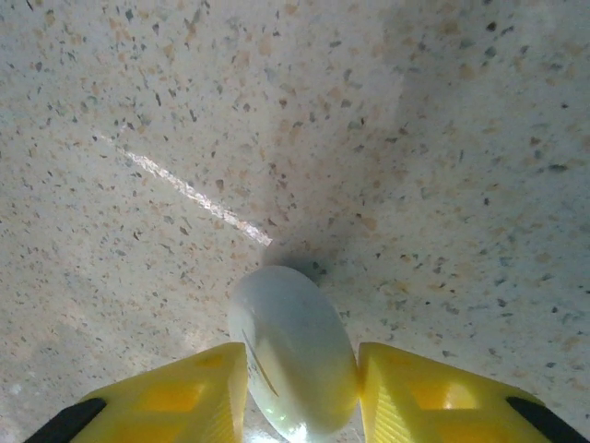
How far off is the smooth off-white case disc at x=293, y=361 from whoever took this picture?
Around 87 millimeters.

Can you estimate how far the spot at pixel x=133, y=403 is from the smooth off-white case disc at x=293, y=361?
The distance is about 37 millimeters.

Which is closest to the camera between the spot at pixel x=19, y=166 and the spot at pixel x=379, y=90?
The spot at pixel x=379, y=90 is closer.

